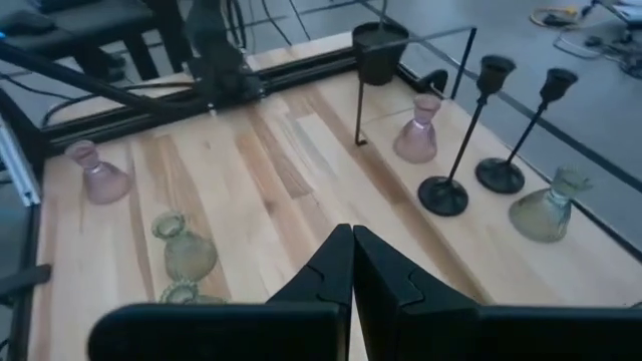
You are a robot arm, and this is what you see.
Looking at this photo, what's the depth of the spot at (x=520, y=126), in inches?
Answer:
77.8 inches
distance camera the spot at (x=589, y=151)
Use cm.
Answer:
181.6 centimeters
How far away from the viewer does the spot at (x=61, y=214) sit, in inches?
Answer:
20.2 inches
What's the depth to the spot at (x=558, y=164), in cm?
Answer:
175.1 centimeters
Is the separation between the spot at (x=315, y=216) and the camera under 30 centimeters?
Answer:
no
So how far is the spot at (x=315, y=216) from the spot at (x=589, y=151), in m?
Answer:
2.019 meters
